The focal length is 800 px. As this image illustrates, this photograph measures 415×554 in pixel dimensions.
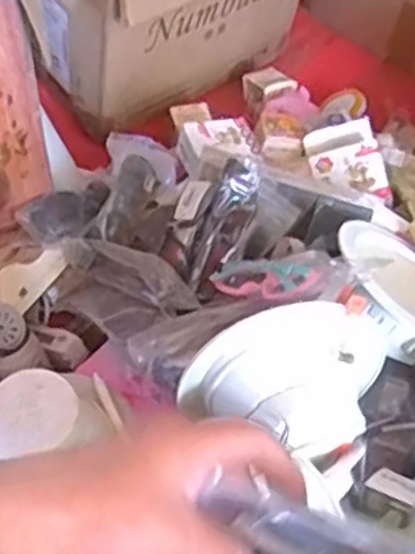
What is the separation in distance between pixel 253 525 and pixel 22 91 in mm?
501

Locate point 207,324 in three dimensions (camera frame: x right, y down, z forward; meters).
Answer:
(0.000, 0.043, 0.720)

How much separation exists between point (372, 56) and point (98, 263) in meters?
0.640

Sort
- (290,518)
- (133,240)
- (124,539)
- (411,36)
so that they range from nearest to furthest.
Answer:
(124,539) < (290,518) < (133,240) < (411,36)

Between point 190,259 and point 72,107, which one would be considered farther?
point 72,107

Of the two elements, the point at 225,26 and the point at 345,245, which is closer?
the point at 345,245

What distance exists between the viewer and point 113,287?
85.0 cm

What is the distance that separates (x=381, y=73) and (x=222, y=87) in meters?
0.256

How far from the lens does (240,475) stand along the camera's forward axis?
0.365m

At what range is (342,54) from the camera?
1277 millimetres

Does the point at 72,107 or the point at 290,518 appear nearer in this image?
the point at 290,518

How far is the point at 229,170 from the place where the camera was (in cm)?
82.4

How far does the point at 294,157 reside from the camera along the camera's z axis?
40.37 inches

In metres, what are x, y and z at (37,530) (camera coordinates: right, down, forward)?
(-0.064, 0.095, 0.297)

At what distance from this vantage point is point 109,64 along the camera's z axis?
989mm

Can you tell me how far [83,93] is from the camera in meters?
1.066

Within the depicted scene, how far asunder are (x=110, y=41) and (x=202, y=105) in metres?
0.202

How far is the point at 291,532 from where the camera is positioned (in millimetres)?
347

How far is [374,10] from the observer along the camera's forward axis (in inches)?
48.11

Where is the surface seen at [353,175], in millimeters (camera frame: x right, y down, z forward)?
(171, -120, 965)

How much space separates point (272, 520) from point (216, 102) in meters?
0.896

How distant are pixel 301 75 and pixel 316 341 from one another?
2.357 ft

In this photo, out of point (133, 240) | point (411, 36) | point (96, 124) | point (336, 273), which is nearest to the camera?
point (336, 273)
